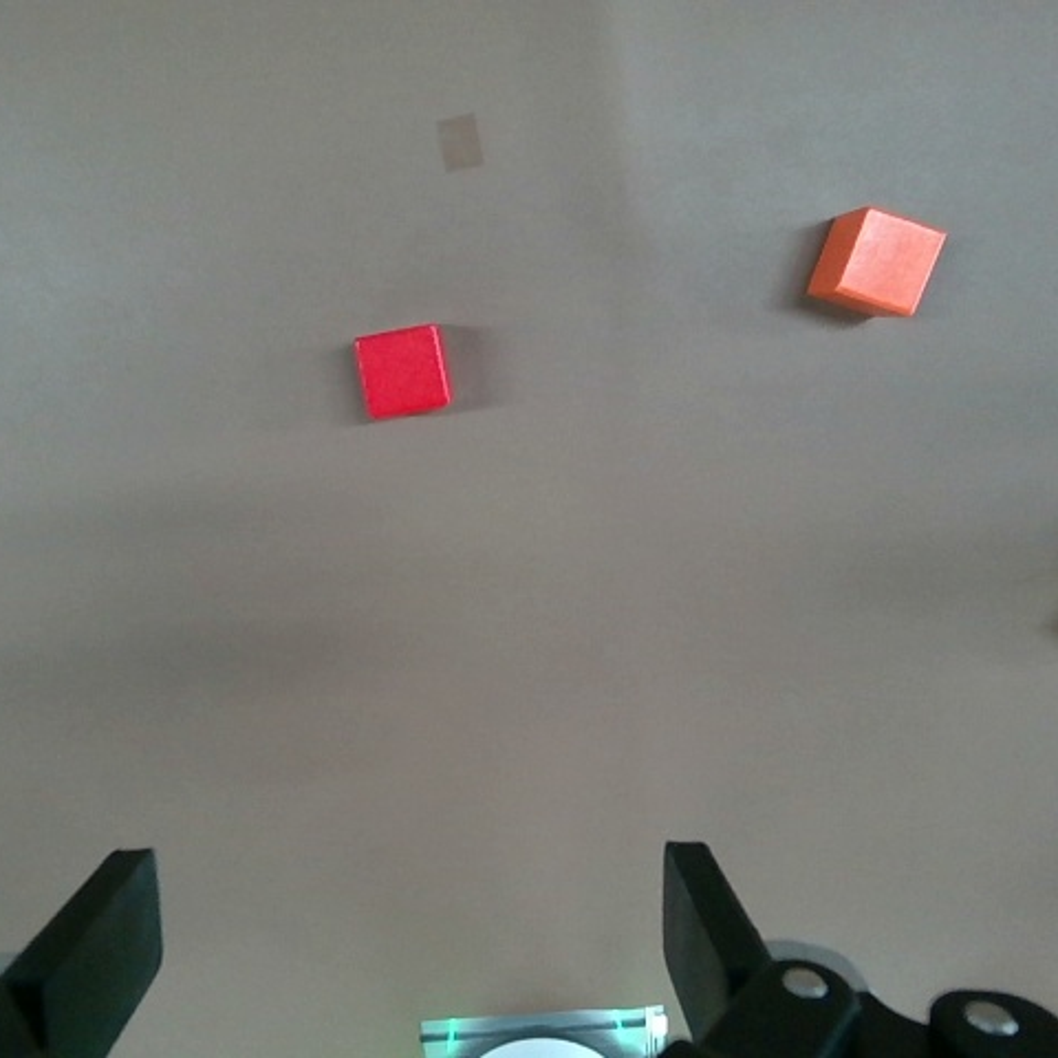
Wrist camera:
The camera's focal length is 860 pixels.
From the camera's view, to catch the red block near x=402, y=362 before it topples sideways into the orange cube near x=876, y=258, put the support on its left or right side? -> right
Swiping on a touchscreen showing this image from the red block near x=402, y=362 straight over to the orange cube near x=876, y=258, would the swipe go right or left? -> right
